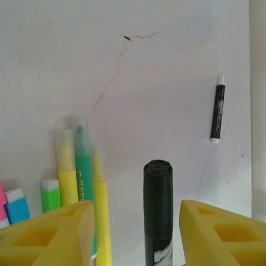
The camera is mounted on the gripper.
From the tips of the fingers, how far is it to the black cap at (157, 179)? 1.6 centimetres.
